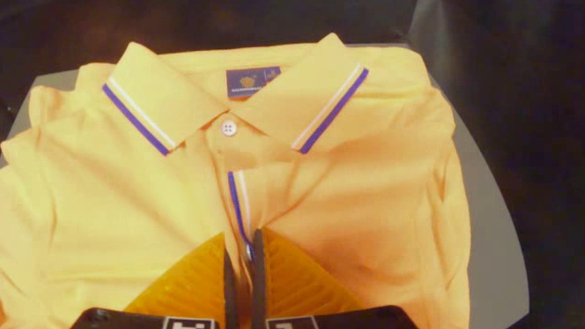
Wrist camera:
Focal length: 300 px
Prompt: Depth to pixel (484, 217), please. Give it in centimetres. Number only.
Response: 17.6

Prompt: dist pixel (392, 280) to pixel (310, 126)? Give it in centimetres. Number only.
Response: 11.3

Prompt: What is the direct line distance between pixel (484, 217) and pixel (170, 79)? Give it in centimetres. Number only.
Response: 24.2

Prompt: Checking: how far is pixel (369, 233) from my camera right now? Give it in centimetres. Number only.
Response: 15.0

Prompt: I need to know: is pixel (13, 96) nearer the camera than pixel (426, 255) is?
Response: no

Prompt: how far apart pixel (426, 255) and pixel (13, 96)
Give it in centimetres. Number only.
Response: 85.2

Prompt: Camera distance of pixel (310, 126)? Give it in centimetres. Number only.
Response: 17.9

